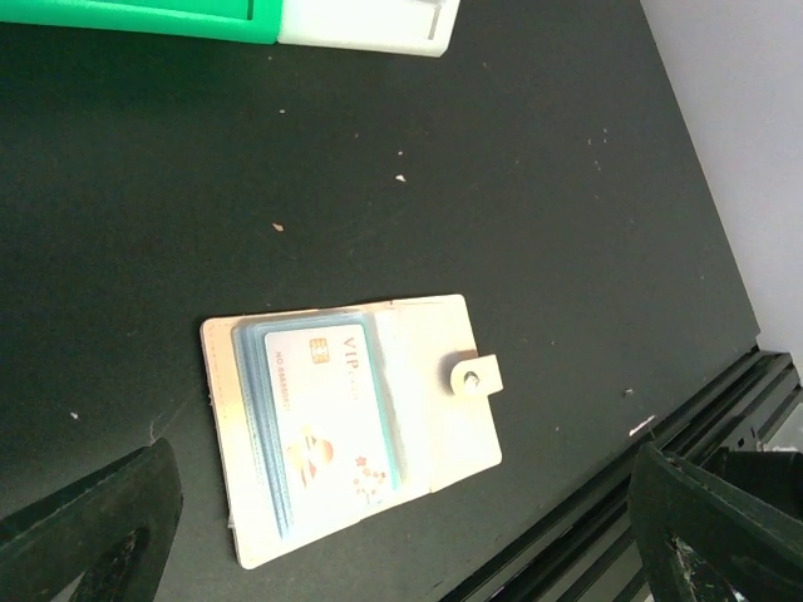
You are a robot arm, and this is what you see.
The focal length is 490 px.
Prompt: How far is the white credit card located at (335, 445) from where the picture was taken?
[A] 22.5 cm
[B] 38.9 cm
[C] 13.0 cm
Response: [A] 22.5 cm

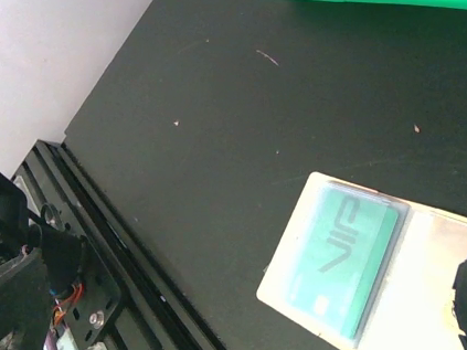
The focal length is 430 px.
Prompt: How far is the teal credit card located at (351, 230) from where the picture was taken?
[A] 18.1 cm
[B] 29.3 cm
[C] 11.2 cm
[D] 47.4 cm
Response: [B] 29.3 cm

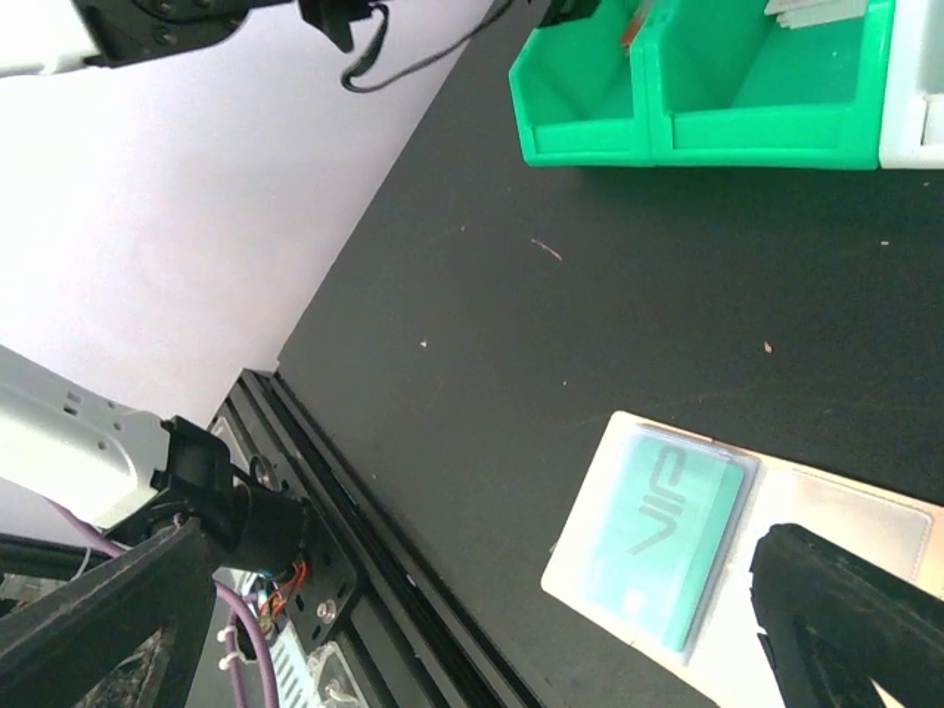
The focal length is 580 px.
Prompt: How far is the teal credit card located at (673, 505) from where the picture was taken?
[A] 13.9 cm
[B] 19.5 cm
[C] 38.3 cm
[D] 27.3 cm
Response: [D] 27.3 cm

